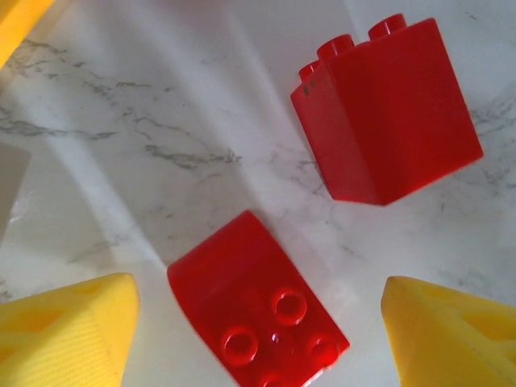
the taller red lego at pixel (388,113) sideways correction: 31 mm right
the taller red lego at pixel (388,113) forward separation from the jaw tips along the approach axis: 8 mm
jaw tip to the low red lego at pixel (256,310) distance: 14 mm
